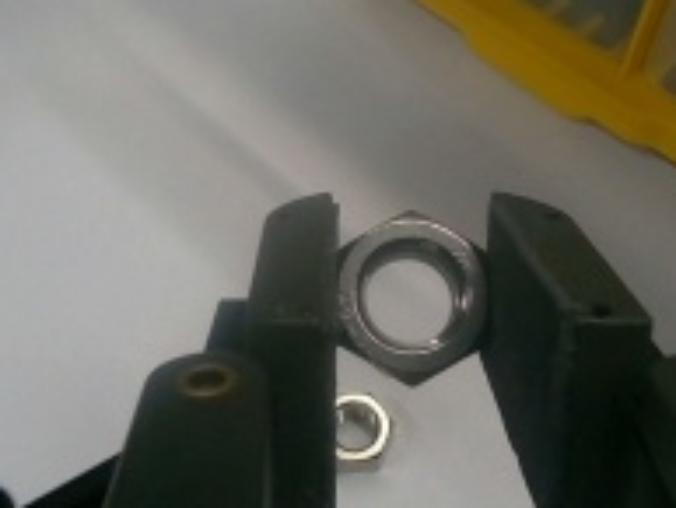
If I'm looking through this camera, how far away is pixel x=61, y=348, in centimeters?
about 26 cm
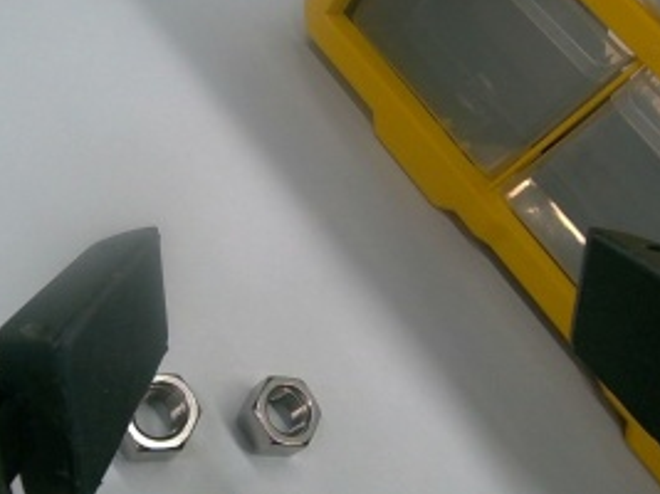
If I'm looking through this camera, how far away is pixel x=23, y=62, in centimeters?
about 19 cm
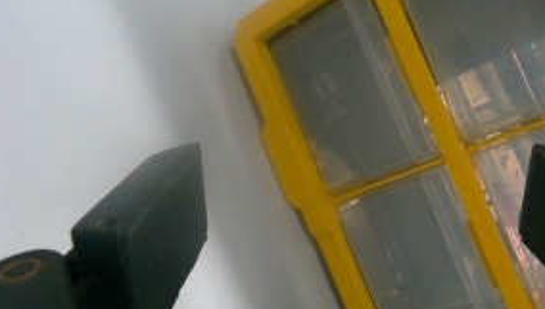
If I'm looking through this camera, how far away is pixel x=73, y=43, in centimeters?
about 20 cm
